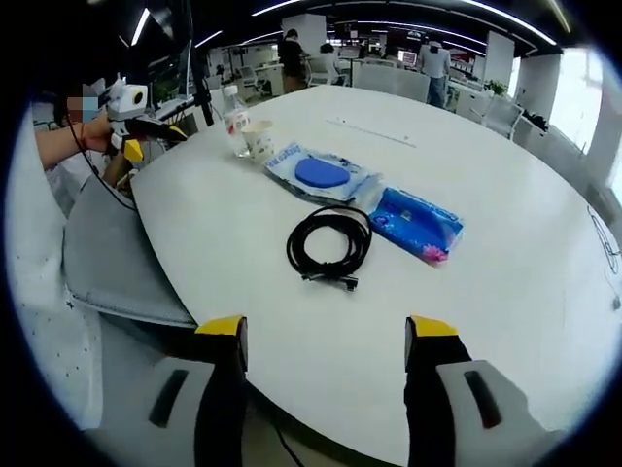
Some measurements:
From where the picture was taken, the spot at (425, 101) is about 905mm away.
The camera's distance to the spot at (299, 388) comes out to 158mm.
The depth of the spot at (423, 297) is 217mm.
The distance from the spot at (285, 210) to the spot at (321, 373) is 240mm.
Seen from the camera, the spot at (162, 127) lies at a depth of 270mm.
The 3D distance between the spot at (162, 127) and the spot at (299, 388) comes to 467mm.
Measured in 3D, the distance from the spot at (423, 297) to the spot at (209, 99) is 1008mm.
